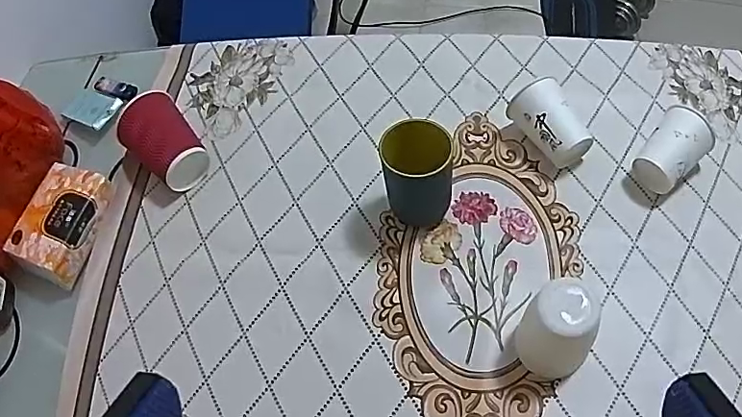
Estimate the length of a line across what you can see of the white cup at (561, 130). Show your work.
Physical span ≈ 10.2 cm
Endpoints: (524, 90), (584, 155)
Apparent span = √((584 − 524)² + (155 − 90)²) = 88 px
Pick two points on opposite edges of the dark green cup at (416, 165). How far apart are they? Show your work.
Physical span ≈ 11.5 cm
Endpoints: (416, 119), (416, 227)
Apparent span = 227 − 119 = 108 px
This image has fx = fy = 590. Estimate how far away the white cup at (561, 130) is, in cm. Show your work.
Depth = focal length × physical span / apparent span = 590 × 10.2 / 88 = 68.4 cm
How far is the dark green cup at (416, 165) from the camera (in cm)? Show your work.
Depth = focal length × physical span / apparent span = 590 × 11.5 / 108 = 62.8 cm
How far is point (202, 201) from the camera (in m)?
0.684
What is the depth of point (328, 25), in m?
1.332
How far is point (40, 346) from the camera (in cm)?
58.3
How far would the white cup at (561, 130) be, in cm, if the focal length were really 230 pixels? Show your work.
Depth = focal length × physical span / apparent span = 230 × 10.2 / 88 = 26.7 cm
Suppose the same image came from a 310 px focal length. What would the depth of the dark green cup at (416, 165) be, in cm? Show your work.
Depth = focal length × physical span / apparent span = 310 × 11.5 / 108 = 33.0 cm
